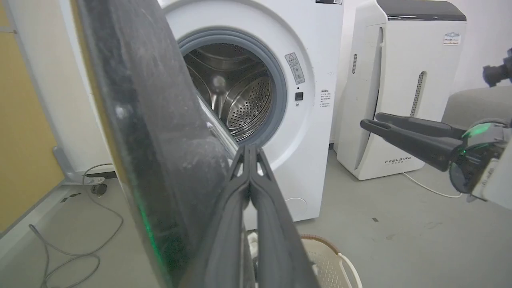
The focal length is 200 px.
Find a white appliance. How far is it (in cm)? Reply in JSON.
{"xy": [400, 99], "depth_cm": 74.6}
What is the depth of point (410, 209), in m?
0.755
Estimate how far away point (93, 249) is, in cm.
67.1
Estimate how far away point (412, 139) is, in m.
0.219
